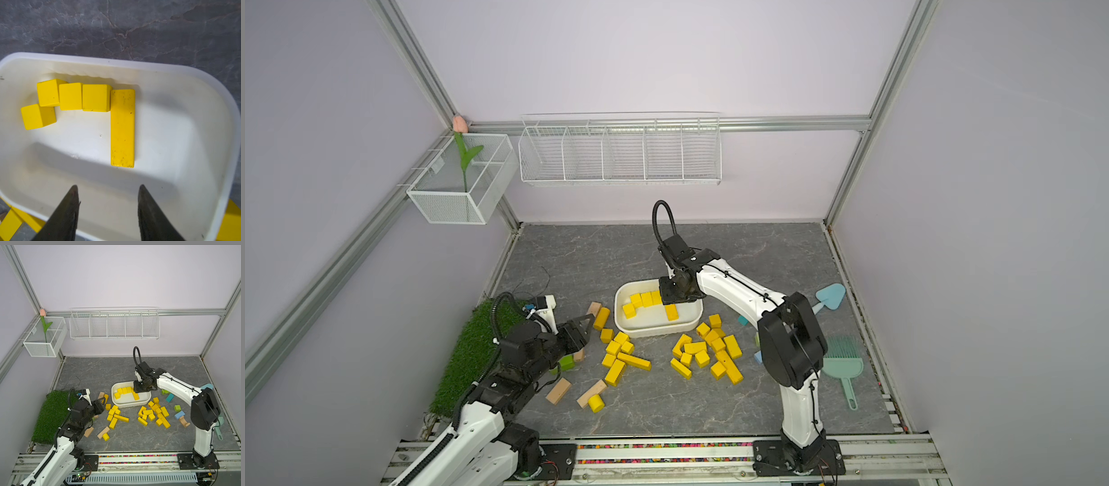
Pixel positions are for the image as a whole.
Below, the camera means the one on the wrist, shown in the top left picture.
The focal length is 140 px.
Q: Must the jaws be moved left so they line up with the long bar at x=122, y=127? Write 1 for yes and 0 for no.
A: 0
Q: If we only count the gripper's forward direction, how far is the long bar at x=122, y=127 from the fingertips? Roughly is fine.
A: ~8 centimetres
